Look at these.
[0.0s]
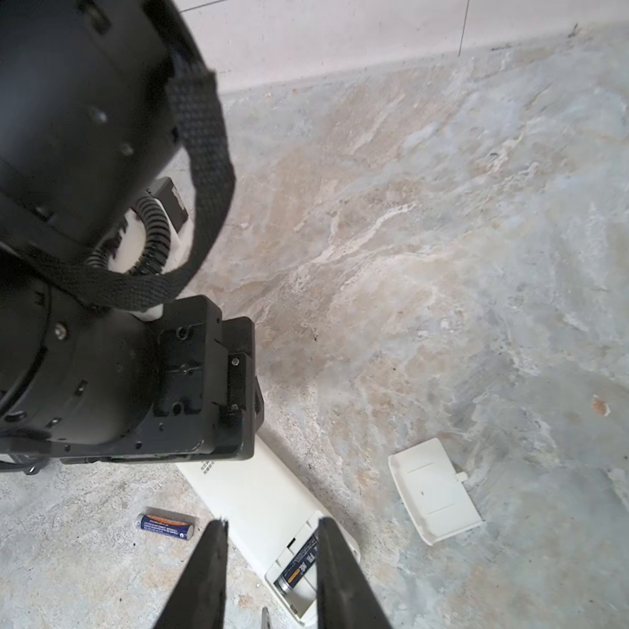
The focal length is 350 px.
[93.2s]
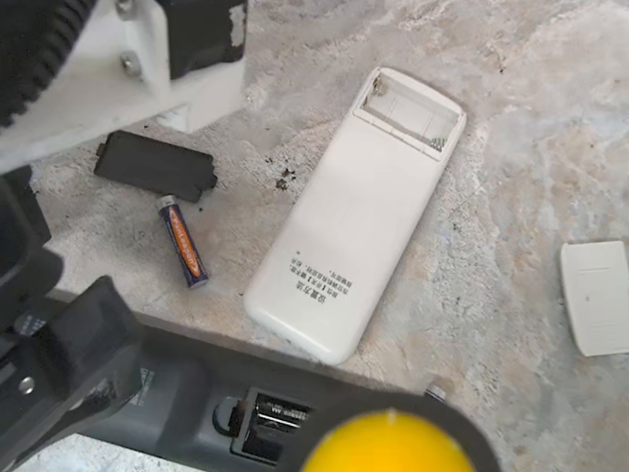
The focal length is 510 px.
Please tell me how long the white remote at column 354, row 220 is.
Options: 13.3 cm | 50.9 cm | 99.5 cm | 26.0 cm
13.3 cm

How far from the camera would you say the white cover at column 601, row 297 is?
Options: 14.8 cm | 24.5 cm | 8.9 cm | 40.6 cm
24.5 cm

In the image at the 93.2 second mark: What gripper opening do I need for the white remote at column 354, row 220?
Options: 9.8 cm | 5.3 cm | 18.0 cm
5.3 cm

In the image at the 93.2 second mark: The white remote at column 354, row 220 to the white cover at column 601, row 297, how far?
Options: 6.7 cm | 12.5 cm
12.5 cm

